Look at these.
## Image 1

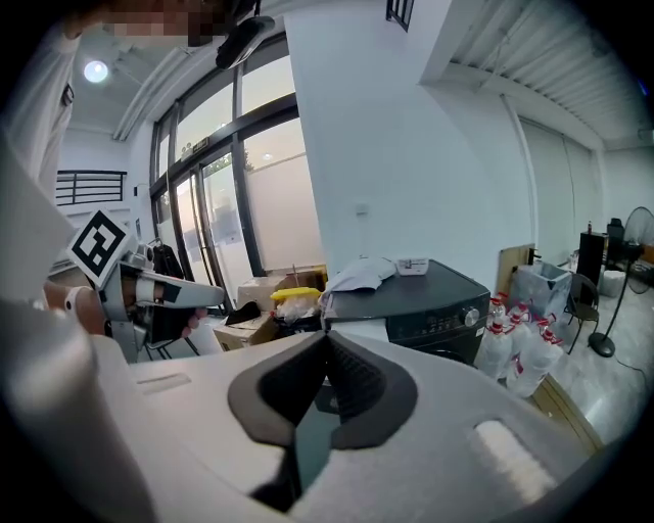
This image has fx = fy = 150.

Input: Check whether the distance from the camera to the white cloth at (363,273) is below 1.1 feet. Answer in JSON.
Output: {"result": false}
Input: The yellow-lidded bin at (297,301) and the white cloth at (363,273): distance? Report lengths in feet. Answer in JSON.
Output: {"result_ft": 2.1}
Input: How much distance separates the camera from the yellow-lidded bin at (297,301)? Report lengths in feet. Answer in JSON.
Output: {"result_ft": 3.6}
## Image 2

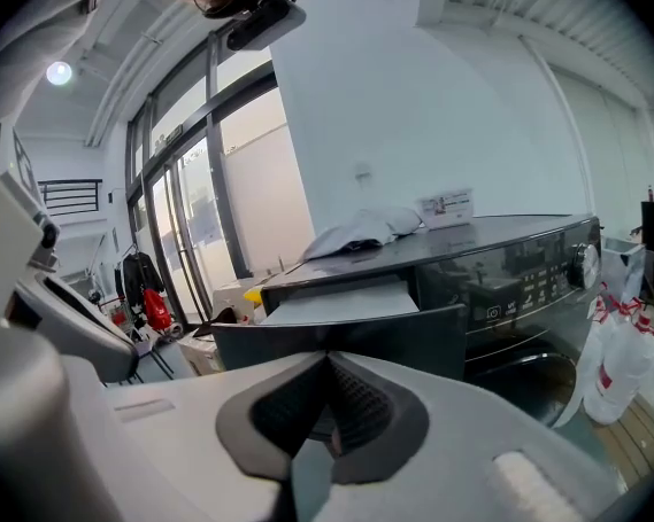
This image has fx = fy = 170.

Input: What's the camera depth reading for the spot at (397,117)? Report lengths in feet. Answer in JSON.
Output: {"result_ft": 2.7}
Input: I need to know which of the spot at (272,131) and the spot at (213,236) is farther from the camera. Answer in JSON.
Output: {"result": "spot at (213,236)"}
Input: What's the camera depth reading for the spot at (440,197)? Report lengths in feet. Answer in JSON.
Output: {"result_ft": 1.2}
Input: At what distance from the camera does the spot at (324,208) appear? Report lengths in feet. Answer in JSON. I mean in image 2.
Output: {"result_ft": 3.3}
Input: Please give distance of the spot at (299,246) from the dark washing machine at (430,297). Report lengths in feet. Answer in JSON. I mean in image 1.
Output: {"result_ft": 4.6}
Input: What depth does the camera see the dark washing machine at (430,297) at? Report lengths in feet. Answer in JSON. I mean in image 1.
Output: {"result_ft": 1.5}
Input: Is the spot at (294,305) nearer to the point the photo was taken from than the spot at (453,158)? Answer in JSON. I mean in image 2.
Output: {"result": true}
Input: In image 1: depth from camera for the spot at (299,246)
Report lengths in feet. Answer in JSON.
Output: {"result_ft": 5.5}
